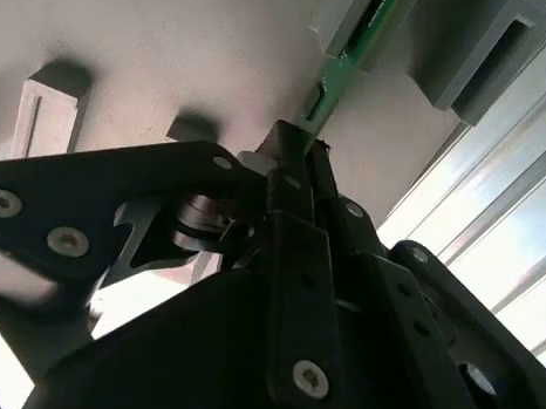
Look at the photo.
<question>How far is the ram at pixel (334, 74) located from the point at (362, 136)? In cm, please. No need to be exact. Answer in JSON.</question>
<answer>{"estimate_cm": 3}</answer>
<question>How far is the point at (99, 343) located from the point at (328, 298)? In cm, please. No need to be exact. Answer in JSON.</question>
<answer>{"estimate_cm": 4}</answer>
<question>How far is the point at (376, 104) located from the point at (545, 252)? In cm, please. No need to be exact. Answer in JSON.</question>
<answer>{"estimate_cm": 11}</answer>
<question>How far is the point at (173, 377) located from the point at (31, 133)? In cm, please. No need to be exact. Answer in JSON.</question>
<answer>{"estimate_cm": 12}</answer>
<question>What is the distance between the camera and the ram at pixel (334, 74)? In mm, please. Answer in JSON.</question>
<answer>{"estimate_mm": 145}</answer>
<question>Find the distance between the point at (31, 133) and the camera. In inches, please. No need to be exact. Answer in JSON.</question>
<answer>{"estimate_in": 6}</answer>
